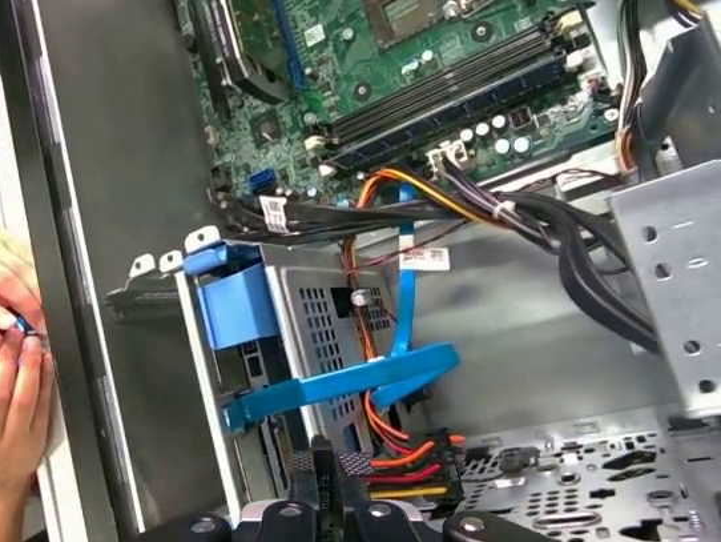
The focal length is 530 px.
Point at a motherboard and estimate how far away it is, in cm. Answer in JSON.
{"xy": [346, 63], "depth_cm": 33.9}
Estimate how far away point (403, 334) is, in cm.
26.8
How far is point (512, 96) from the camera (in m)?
0.28
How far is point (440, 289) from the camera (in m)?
0.33
